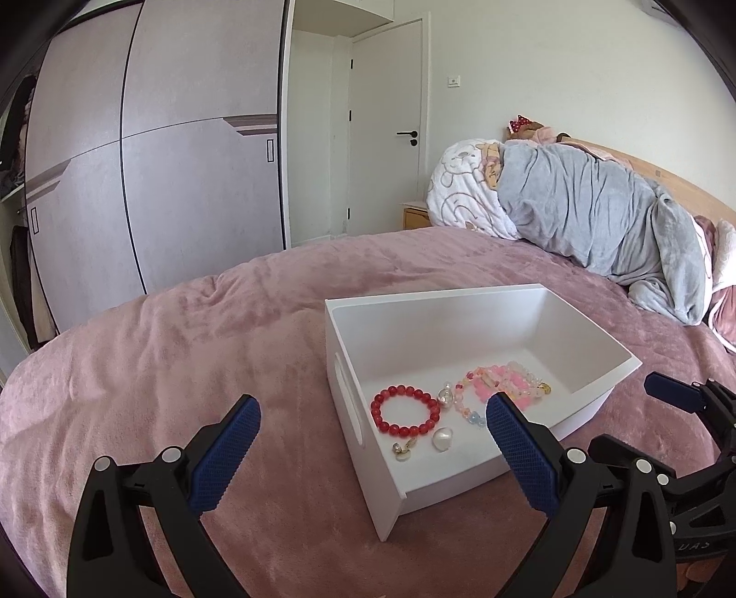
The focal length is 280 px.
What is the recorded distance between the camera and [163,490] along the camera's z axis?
47mm

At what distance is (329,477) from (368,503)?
0.132ft

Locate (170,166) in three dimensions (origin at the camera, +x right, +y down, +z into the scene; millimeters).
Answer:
(-1007, -760, 1005)

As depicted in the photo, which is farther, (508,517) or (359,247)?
(359,247)

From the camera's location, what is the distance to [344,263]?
513 millimetres

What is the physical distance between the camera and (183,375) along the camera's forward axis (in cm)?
26.9

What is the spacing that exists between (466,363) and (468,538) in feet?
0.724

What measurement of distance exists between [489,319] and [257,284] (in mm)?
339

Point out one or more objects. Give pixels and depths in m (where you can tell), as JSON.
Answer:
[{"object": "pink bed cover", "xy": [161, 359], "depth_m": 0.282}, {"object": "room door", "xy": [390, 129], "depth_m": 1.814}, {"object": "white plastic bin", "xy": [593, 329], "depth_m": 0.256}, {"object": "small gold earring", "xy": [405, 451], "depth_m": 0.232}, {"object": "white printed pillow", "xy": [461, 188], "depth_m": 0.857}, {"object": "red bead bracelet", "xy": [404, 411]}]

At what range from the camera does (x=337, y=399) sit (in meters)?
0.243

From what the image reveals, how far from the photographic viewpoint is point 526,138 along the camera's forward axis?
3.473 ft

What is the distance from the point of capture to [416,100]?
1543 millimetres

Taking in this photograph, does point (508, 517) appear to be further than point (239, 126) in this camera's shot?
No

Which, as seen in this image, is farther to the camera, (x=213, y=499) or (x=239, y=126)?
(x=239, y=126)

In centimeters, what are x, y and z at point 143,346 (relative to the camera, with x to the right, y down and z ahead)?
(-31.1, 3.9, 29.4)

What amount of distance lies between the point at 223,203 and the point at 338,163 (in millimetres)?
1315

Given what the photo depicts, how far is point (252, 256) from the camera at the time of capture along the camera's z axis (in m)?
1.561

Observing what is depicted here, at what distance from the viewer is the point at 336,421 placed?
0.247m
